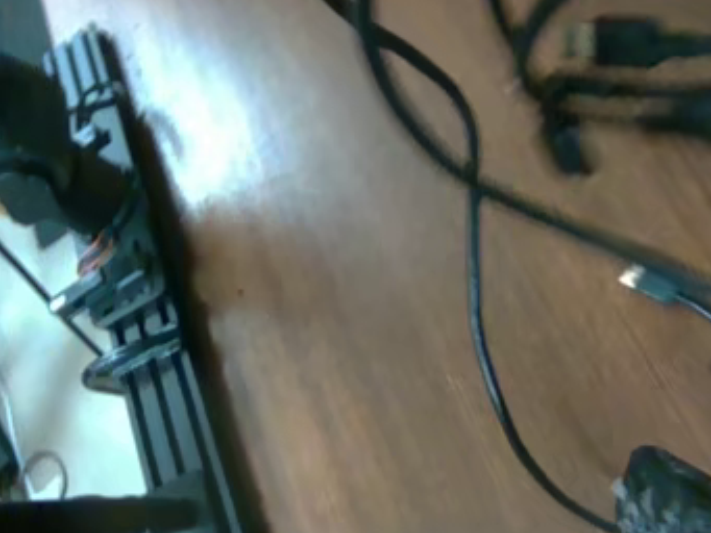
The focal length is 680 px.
Query: Camera distance of the point at 626,357?
Result: Approximately 38.5 centimetres.
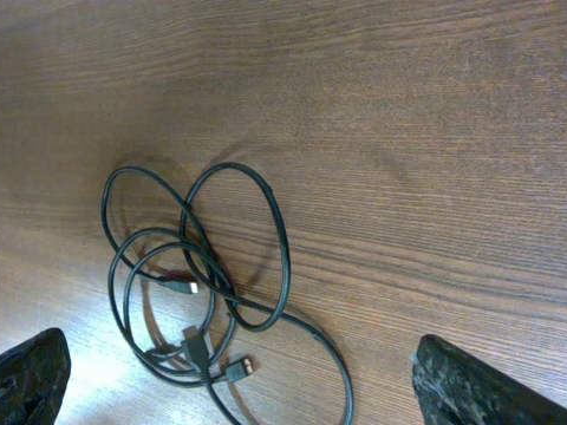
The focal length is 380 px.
Query: Camera distance of the point at 63,118?
Result: Approximately 44.1 centimetres.
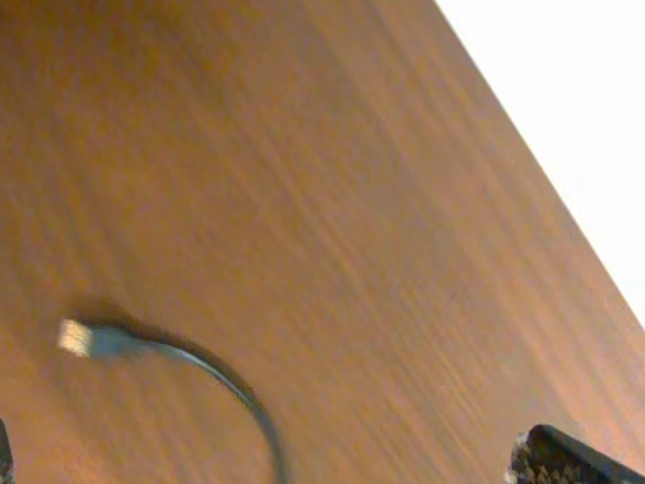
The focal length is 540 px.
Query: Camera distance of the point at 543,307?
Result: Approximately 43.2 centimetres.
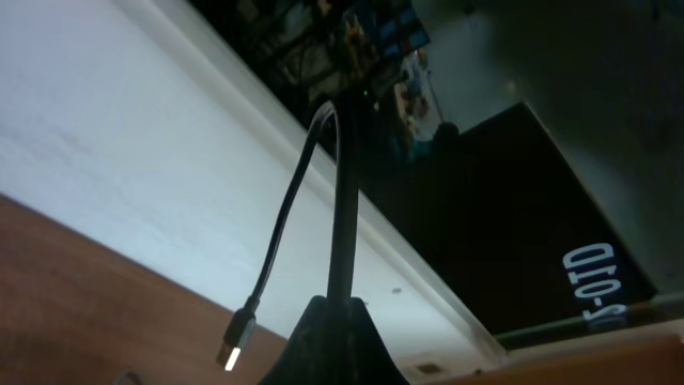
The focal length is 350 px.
Query: Camera distance of the point at 578,356?
Result: Approximately 88.7 centimetres.
